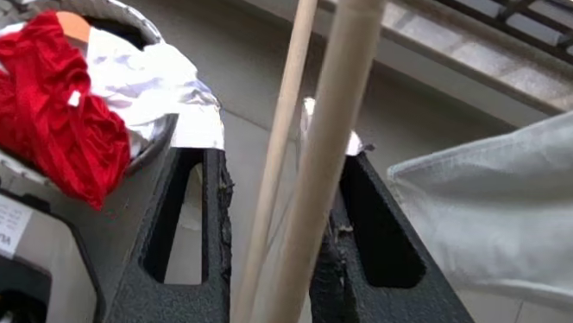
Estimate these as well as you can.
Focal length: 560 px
**Question:** Range to the white garment seen at 151,81, in centimeters? No need to be exact.
**Answer:** Somewhere near 96 centimetres.

**Question:** distance camera pixel 438,116
In centimeters, please. No need to be exact.
**Answer:** About 144 centimetres.

**Question:** Distance between pixel 154,59 and the white garment seen at 151,81 please
In centimeters, please. No need to be exact.
**Answer:** The distance is about 4 centimetres.

**Question:** Checking: how far is pixel 154,59 from my camera right now, in centimeters? No need to be exact.
**Answer:** Roughly 97 centimetres from the viewpoint.

**Question:** what's the real distance pixel 140,151 to pixel 506,300
In centimeters, please. No need to be exact.
**Answer:** It's about 96 centimetres.

**Question:** How much distance separates the camera from pixel 506,300, in centimeters? No need to be exact.
**Answer:** Looks like 142 centimetres.

**Question:** So how far away from us is pixel 140,151 in this picture, in centimeters? No need to be exact.
**Answer:** Close to 96 centimetres.

**Question:** Along the optical axis, what's the offset from pixel 550,166 to pixel 15,278, in centimeters? No need to be exact.
**Answer:** Around 40 centimetres deeper.

